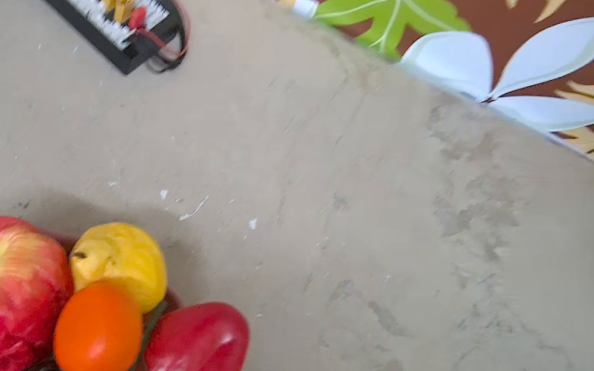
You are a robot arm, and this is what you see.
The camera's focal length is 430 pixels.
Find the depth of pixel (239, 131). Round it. About 37 cm.
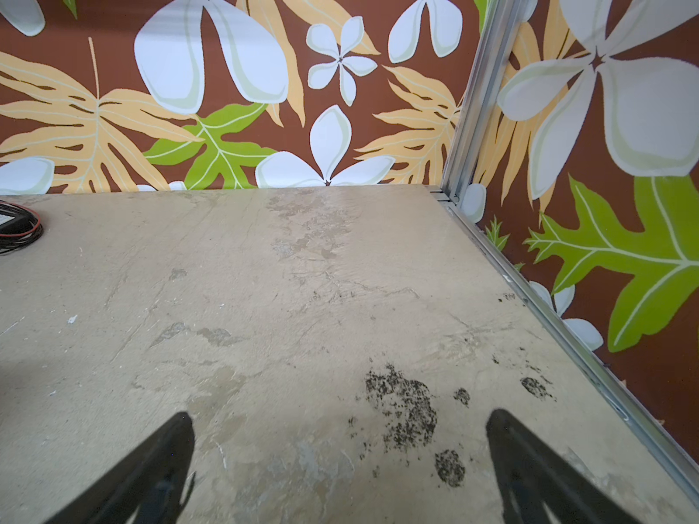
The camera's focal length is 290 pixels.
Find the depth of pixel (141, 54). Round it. About 35 cm.
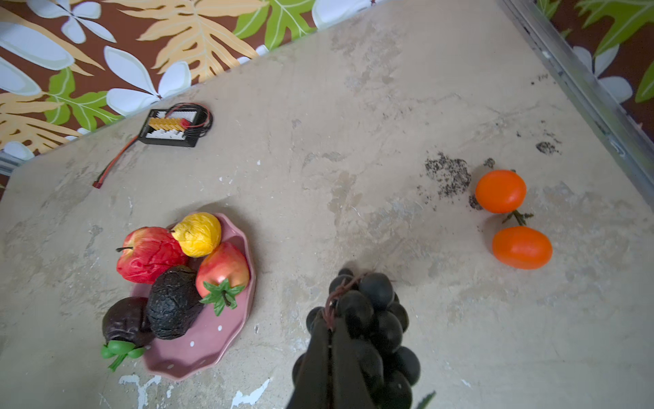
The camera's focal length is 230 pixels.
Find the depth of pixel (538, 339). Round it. About 21 cm.
